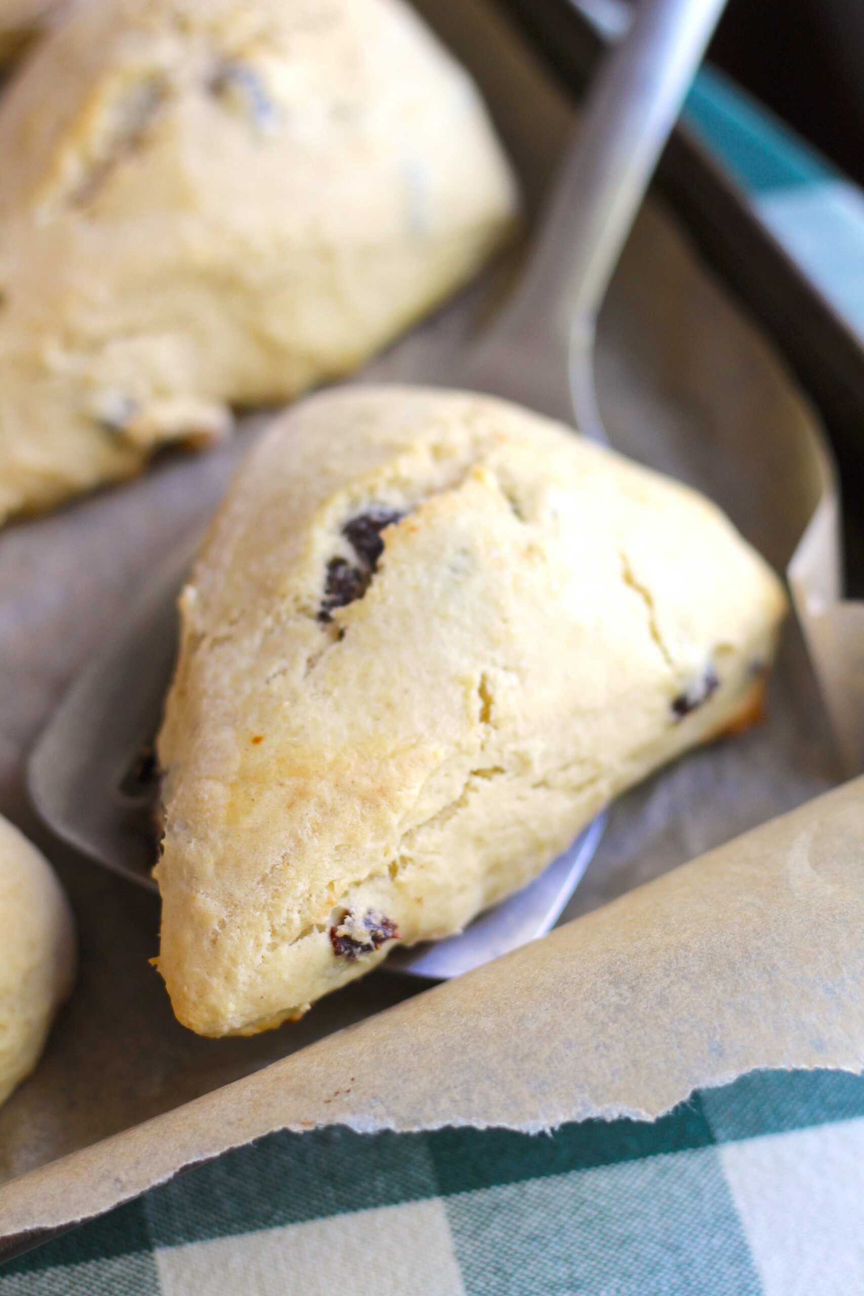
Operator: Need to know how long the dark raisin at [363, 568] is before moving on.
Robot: 0.6 in.
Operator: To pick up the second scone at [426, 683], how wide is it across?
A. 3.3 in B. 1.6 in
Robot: A
